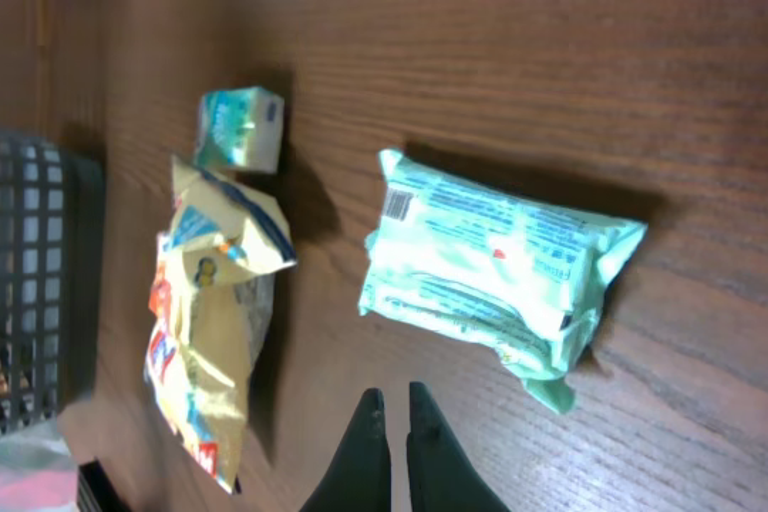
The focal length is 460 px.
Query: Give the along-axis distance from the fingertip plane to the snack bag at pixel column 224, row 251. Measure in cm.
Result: roughly 16.7 cm
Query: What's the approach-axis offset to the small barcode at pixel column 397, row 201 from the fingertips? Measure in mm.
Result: roughly 124 mm
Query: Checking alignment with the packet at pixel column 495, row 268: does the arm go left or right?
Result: right
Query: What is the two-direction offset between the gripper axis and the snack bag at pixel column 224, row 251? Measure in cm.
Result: left: 9.1 cm; down: 3.6 cm
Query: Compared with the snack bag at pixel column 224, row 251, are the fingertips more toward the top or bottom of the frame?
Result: bottom
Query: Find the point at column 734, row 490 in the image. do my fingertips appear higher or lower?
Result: higher
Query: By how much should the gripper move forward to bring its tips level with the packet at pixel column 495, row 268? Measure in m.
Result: roughly 0.085 m
